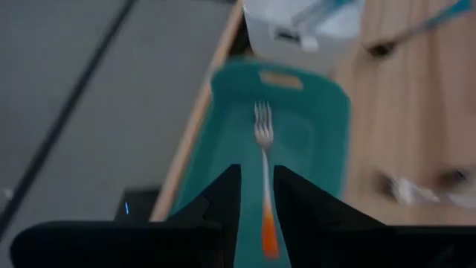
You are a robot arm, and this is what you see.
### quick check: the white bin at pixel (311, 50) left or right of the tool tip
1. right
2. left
1

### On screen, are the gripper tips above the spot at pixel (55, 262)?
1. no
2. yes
2

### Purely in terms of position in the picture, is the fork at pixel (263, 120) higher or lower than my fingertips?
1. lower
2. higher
2

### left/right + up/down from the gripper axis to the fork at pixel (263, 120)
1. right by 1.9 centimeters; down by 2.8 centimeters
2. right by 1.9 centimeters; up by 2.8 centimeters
1

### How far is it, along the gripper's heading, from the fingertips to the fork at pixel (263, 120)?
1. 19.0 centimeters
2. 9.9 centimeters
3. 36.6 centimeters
1

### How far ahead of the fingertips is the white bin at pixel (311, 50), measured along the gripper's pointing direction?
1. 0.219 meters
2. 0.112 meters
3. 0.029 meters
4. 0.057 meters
1

